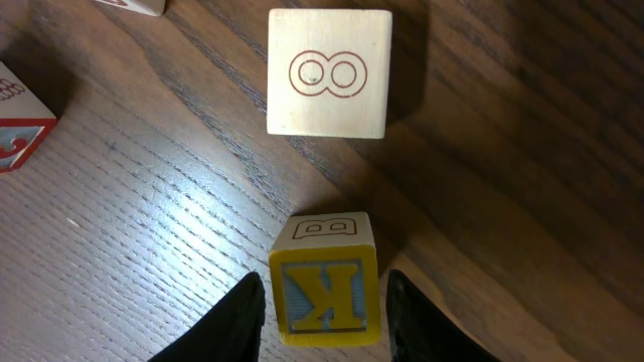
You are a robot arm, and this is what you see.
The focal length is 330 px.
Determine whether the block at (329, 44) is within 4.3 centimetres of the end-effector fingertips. no
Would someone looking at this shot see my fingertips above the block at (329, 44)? no
